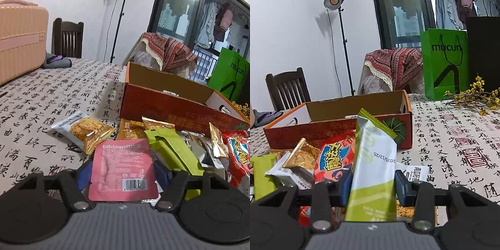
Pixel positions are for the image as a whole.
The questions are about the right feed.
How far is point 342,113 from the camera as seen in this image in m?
0.54

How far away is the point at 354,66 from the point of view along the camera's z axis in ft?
6.00

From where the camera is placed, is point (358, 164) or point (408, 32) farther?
point (408, 32)

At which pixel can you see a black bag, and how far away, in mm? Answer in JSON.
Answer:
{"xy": [498, 59], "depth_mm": 447}

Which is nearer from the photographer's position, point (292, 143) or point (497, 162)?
point (497, 162)

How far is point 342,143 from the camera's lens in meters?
0.25

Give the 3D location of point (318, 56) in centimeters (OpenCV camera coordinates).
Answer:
(-57.7, -72.0, 162.6)

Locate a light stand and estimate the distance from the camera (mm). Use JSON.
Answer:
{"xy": [344, 46], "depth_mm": 1693}

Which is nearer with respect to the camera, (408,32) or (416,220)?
(416,220)

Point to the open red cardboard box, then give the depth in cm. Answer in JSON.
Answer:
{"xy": [338, 129], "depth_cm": 31.3}

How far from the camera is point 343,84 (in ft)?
6.30

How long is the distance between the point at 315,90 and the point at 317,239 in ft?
5.38

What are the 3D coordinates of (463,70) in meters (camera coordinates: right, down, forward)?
(0.333, -0.209, 0.570)

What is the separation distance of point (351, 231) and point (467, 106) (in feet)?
1.86

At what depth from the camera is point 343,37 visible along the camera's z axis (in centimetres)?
166.8

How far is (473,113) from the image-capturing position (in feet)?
1.45

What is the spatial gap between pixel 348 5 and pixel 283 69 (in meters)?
1.15

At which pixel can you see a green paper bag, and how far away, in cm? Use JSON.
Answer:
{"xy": [445, 64], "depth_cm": 56.1}

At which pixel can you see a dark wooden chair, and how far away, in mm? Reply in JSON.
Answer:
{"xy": [287, 89], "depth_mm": 1084}

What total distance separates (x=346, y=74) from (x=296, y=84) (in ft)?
2.49

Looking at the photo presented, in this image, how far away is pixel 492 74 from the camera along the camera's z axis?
19.02 inches

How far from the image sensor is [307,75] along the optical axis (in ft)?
4.63
